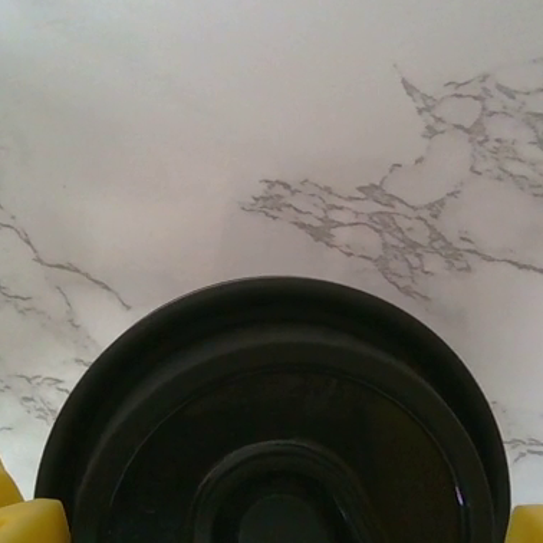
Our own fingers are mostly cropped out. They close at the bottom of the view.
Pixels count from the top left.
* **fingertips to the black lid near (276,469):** left 2 millimeters, up 10 millimeters and forward 3 millimeters
